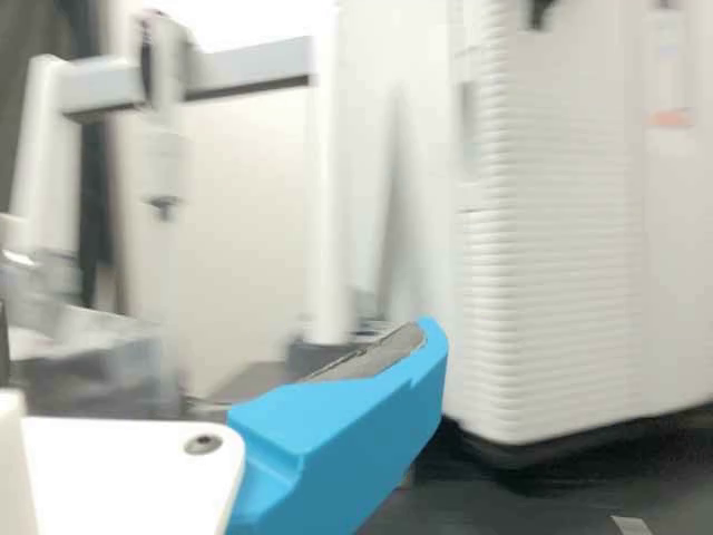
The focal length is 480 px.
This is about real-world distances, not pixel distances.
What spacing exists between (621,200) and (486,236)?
9.6 centimetres

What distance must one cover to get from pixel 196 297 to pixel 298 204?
0.768 feet

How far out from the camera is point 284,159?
781 millimetres

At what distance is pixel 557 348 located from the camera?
0.309 m

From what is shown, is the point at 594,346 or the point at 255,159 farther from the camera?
the point at 255,159

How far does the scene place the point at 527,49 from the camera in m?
0.284

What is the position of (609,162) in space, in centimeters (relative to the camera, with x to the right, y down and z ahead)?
(15.8, -6.7, 31.2)

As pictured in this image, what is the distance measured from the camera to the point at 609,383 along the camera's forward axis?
0.324m

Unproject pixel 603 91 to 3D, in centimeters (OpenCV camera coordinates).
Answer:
(15.1, -10.9, 30.6)

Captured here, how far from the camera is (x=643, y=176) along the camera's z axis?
31.9 centimetres

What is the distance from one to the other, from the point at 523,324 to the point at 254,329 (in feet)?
1.857

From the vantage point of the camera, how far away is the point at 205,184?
0.806 meters

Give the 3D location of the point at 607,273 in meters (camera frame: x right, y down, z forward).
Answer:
(0.160, 0.004, 0.318)

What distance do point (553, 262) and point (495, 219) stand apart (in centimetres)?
4.9

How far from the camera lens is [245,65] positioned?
1.194 feet

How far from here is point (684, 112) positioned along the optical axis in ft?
1.051

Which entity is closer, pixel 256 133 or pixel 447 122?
pixel 447 122

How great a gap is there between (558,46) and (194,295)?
2.241ft

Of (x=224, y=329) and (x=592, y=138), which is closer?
(x=592, y=138)

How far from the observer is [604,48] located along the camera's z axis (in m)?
0.303

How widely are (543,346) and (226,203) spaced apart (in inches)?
24.41
